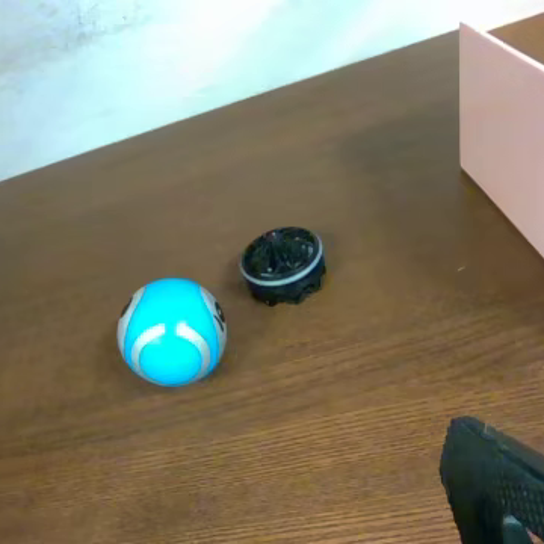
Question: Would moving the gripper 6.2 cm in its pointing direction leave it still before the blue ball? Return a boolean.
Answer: True

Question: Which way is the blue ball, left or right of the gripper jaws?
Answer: Left

